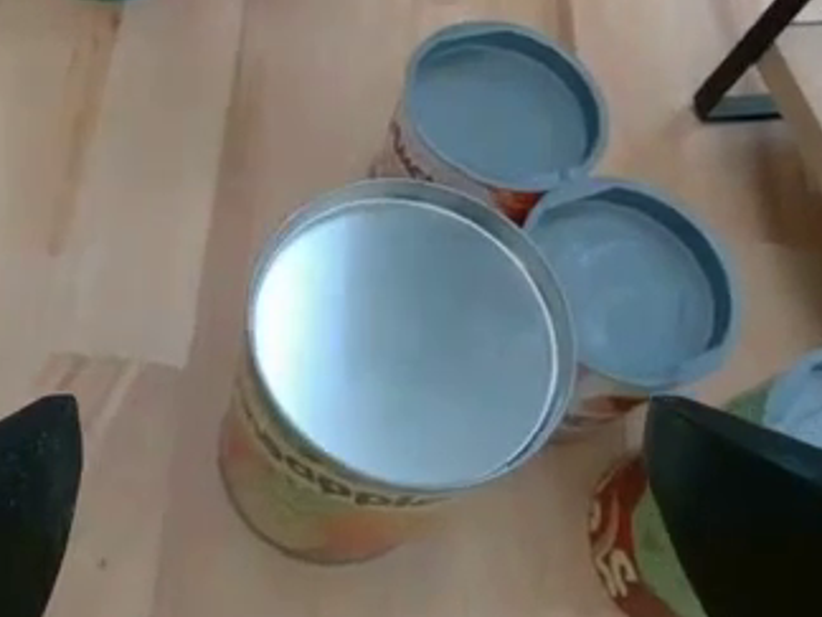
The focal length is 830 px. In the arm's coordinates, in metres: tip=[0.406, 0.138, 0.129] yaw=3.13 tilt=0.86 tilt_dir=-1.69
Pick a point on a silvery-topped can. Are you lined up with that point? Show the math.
Silvery-topped can: pixel (409, 344)
Spot straight below the gripper: (273, 587)
Offset right in the image ≈ 0.018 m
Offset up in the image ≈ 0.033 m
Image right, in the arm's axes = (cos(yaw), sin(yaw)) = (cos(3.13), sin(3.13)) = (-1.000, 0.012)
Image up, in the arm's axes = (-sin(yaw), cos(yaw)) = (-0.012, -1.000)
Move = offset right * image right + offset up * image up = 0.018 * (-1.000, 0.012) + 0.033 * (-0.012, -1.000) = (-0.018, -0.033) m
New position = tip + move = (0.406, 0.138) + (-0.018, -0.033) = (0.388, 0.105) m
Length of the move = sqrt((-0.018)^2 + (-0.033)^2) = 0.038 m
Lined up (within 0.02 m)? 0.038 >= 0.02, so no
